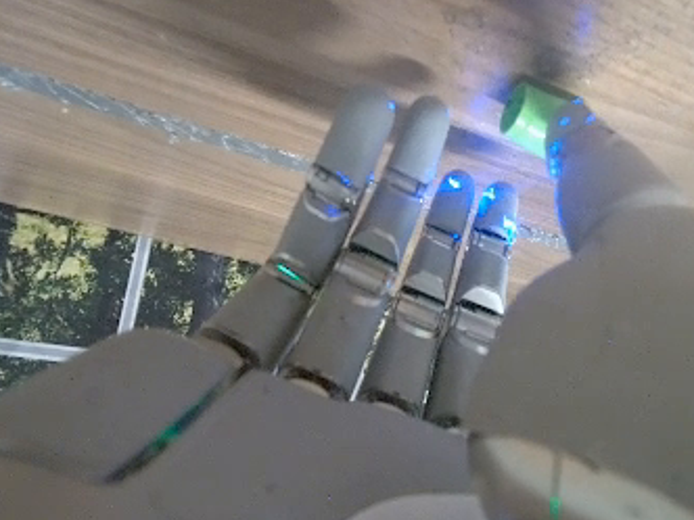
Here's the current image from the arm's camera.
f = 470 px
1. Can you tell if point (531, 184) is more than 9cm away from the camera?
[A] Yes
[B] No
[A] Yes
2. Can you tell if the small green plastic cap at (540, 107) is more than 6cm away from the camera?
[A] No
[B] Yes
[B] Yes
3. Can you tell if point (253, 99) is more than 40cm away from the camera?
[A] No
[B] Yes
[A] No
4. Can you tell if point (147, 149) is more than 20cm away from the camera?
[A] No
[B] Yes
[B] Yes
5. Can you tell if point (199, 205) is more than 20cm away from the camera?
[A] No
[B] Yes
[B] Yes
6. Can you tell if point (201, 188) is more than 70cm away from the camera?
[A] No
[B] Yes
[A] No
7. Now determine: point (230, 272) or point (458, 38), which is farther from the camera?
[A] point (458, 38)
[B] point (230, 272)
[B] point (230, 272)
